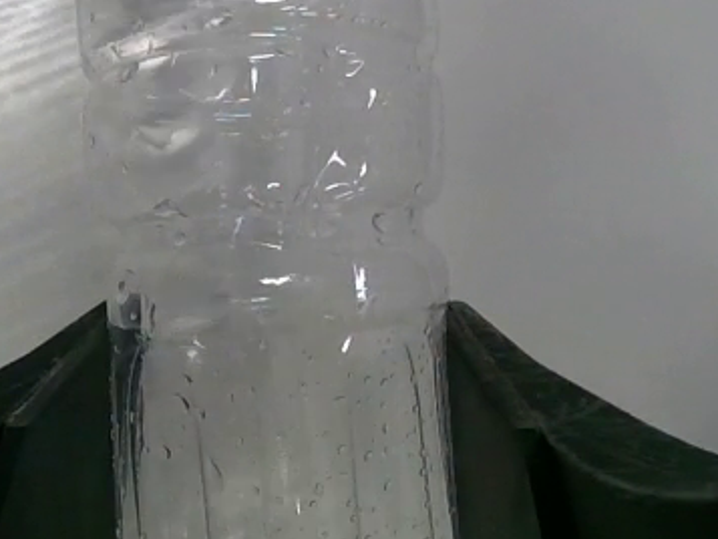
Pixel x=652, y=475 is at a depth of 69 mm.
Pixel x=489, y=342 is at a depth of 119 mm.
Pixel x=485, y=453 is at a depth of 104 mm.
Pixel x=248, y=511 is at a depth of 171 mm.
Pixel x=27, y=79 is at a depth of 169 mm.
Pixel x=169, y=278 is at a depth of 166 mm.
